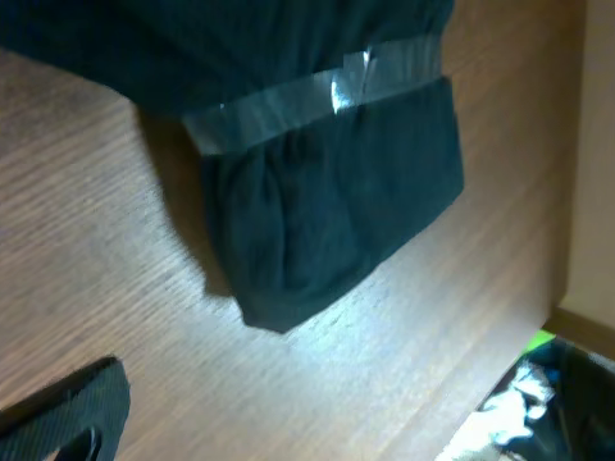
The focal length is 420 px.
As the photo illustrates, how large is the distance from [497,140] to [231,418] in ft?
0.697

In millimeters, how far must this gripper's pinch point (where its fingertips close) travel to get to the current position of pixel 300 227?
53

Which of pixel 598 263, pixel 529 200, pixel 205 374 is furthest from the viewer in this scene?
pixel 598 263

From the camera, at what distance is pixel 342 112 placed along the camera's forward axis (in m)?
0.130

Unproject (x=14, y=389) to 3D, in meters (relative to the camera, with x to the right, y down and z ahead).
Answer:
(-0.086, 0.047, 0.125)

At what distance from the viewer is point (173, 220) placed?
0.138 meters

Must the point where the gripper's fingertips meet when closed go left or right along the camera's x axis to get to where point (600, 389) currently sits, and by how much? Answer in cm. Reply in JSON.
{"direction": "right", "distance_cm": 5.1}

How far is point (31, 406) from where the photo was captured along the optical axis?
0.073 metres

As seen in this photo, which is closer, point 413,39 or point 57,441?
point 57,441

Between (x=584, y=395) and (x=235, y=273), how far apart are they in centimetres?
9.7

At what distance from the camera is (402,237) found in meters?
0.169

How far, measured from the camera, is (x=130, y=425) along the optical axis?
152 mm

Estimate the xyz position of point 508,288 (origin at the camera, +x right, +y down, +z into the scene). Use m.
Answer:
(0.160, 0.047, 0.324)

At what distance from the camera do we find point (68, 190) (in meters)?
0.117

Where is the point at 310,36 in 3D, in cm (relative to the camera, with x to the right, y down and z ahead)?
(0.1, -5.4, 11.4)

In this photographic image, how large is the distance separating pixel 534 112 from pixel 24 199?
0.279m

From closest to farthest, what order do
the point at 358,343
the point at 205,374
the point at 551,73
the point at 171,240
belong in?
the point at 171,240
the point at 205,374
the point at 358,343
the point at 551,73

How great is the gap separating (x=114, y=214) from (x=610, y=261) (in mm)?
407

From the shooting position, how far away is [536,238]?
0.328 metres

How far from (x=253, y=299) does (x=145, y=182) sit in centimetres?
5.0

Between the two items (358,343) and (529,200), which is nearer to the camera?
(358,343)

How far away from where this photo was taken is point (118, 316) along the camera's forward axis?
13.7 centimetres

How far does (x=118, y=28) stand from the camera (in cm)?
9.5

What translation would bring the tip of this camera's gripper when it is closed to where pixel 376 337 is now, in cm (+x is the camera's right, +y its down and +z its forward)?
(3.4, 2.5, 13.5)

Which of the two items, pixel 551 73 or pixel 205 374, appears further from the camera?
pixel 551 73

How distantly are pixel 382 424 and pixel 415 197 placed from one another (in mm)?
171

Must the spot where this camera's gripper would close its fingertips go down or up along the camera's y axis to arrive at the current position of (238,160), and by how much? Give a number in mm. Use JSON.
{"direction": "up", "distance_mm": 54}
